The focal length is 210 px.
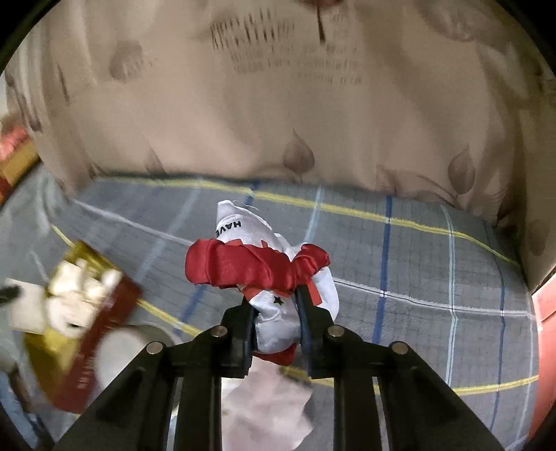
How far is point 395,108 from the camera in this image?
20.6cm

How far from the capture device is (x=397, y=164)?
0.269 metres

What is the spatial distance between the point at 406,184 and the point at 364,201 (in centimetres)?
8.1

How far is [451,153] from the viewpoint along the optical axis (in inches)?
8.24

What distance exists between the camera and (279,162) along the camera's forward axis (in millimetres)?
310

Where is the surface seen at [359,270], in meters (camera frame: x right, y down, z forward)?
(0.095, 0.040, 0.234)

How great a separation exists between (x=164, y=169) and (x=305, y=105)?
0.299m

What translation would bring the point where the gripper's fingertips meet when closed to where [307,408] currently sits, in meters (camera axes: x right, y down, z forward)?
(0.025, 0.115, 0.012)

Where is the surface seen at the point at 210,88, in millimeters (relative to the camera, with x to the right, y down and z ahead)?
(-92, -199, 231)

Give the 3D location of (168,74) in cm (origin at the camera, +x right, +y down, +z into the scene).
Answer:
(-16.5, -24.4, 22.4)

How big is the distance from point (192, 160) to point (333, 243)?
27.2 cm

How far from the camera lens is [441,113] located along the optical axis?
177 millimetres

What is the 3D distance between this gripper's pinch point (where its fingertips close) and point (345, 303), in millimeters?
112

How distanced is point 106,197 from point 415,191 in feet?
2.130

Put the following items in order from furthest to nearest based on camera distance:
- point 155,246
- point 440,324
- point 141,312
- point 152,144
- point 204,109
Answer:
1. point 152,144
2. point 155,246
3. point 204,109
4. point 141,312
5. point 440,324

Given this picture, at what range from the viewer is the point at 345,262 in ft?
0.795

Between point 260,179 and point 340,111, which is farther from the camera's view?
point 260,179

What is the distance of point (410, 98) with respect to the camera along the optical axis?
186 mm

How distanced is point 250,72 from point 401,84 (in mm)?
181

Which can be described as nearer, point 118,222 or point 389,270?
point 389,270

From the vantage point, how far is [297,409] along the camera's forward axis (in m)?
0.112

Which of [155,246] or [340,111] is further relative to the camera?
[155,246]

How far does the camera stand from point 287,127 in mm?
254

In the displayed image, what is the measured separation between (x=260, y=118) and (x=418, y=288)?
0.292m

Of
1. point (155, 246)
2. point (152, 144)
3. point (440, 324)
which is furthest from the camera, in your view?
point (152, 144)

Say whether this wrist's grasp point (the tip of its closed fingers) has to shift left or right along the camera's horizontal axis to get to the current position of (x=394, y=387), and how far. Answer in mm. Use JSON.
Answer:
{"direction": "right", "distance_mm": 35}

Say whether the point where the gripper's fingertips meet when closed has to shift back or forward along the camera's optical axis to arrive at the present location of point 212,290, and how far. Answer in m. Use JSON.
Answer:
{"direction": "forward", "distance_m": 0.103}
